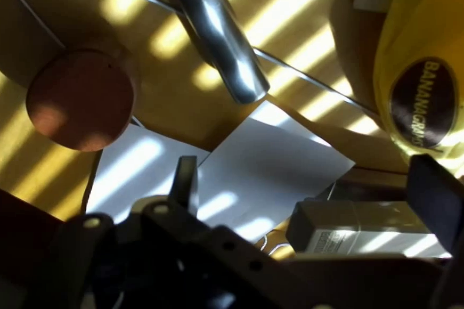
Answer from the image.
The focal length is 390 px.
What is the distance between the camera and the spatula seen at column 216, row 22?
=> 18.8 centimetres
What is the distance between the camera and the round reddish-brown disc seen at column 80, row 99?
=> 20.4 centimetres
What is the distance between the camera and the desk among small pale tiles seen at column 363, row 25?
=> 20.3 centimetres
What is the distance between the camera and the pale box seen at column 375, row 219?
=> 23.0 centimetres
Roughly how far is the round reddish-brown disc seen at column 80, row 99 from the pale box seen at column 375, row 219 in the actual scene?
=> 17.9 centimetres
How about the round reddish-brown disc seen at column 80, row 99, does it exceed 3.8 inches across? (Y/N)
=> N
